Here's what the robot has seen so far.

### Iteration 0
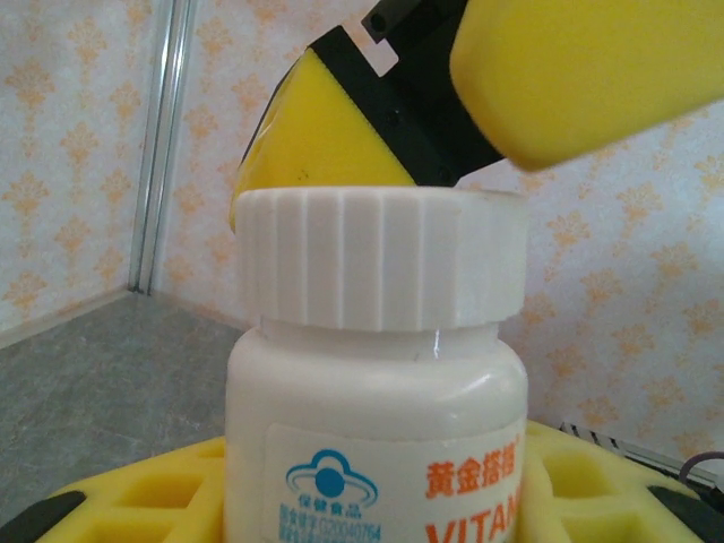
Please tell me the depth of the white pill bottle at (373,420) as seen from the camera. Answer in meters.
0.045
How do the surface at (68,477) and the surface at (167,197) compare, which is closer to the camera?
surface at (68,477)

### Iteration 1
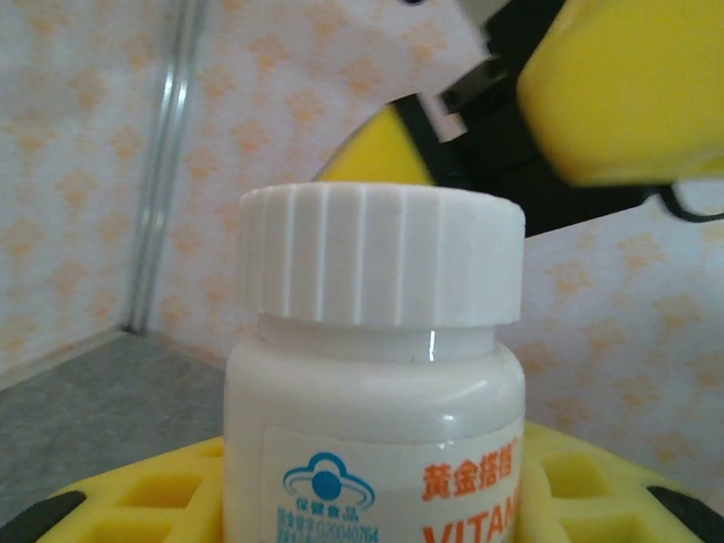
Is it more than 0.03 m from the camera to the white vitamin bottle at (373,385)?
yep

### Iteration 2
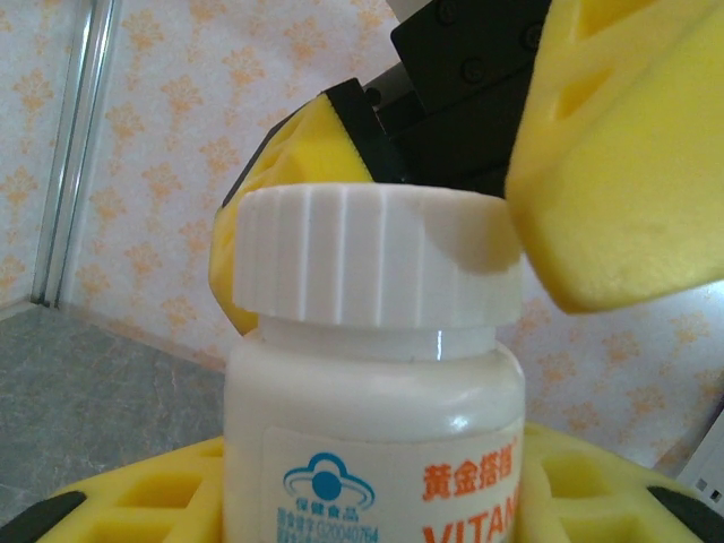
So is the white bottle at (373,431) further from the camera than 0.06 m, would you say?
nope
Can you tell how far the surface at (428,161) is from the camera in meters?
0.136
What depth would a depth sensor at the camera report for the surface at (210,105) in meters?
0.606

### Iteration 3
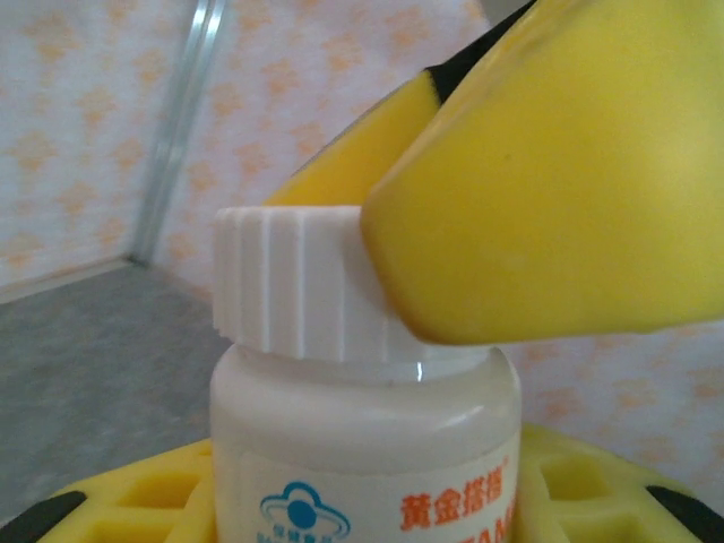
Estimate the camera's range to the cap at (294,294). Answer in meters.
0.053
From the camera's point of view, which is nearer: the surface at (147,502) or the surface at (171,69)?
surface at (147,502)
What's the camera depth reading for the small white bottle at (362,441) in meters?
0.052
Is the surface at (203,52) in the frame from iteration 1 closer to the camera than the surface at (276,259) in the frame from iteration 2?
nope
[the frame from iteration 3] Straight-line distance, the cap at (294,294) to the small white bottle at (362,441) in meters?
0.019
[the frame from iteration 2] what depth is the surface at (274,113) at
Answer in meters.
0.602
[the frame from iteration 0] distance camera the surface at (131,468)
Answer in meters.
0.070
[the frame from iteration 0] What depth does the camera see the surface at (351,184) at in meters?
0.129
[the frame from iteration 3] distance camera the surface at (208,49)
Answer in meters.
0.628
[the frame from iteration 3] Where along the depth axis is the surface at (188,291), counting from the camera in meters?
0.729
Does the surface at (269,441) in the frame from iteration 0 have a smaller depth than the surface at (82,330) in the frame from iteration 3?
yep
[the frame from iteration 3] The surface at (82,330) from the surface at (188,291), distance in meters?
0.227
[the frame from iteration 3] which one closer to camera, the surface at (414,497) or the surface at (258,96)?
surface at (414,497)
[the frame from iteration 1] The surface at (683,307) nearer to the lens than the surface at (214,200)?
yep
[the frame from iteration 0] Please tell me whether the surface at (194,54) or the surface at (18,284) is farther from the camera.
surface at (194,54)
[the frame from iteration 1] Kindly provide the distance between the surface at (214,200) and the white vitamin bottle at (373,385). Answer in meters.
0.693
